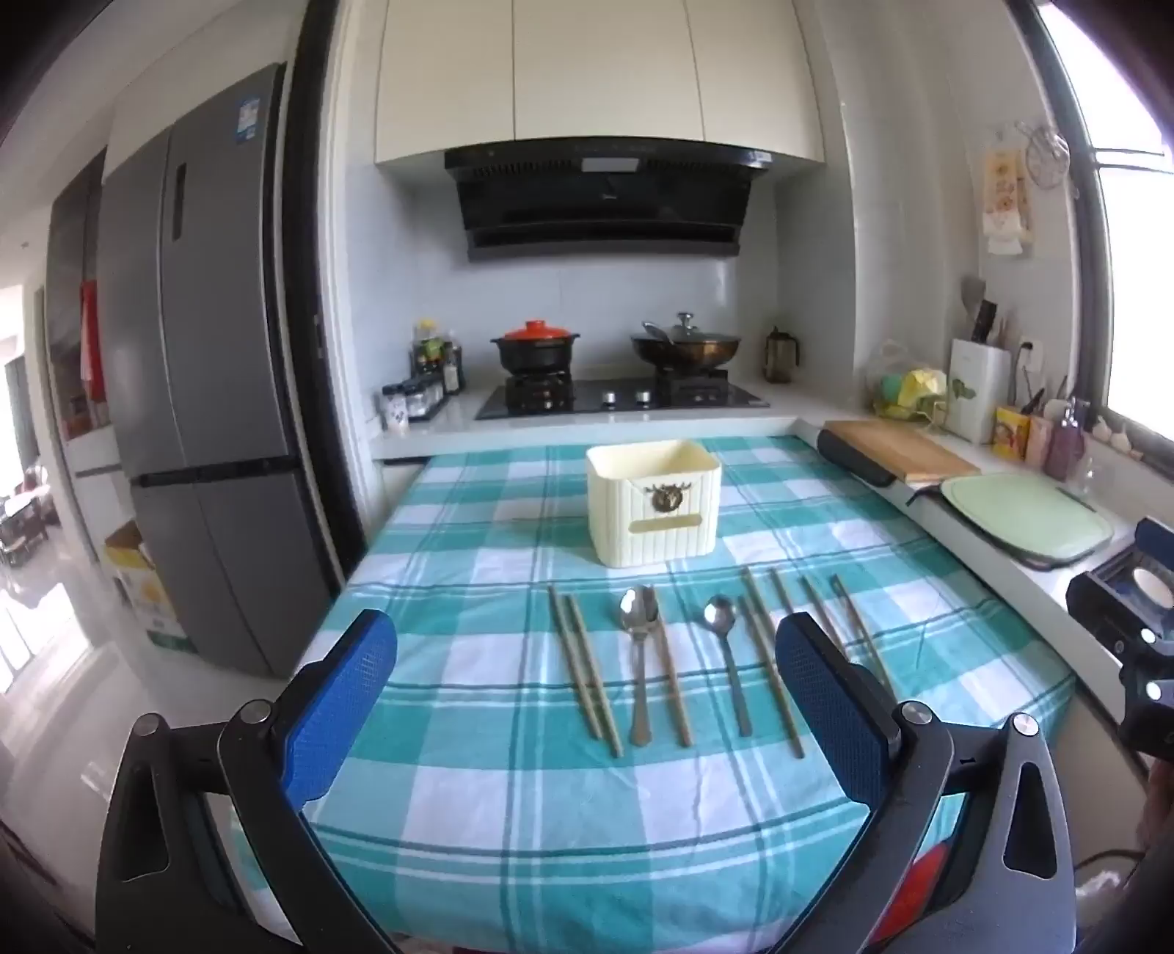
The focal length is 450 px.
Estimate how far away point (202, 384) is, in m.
0.845
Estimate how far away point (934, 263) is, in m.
0.827
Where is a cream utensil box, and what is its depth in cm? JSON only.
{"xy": [654, 494], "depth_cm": 54.8}
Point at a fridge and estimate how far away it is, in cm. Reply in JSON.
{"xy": [234, 531], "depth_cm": 100.3}
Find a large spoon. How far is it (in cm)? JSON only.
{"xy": [719, 610], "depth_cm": 46.4}
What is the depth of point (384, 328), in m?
1.092
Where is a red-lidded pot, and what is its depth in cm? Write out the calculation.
Location: (536, 349)
Opposite edges: (497, 347), (571, 347)
Apparent span = 571 - 497 = 74 px
Actual span ~ 20.4 cm
Depth = focal length * actual span / apparent span = 450 * 20.4 / 74 = 124.1 cm
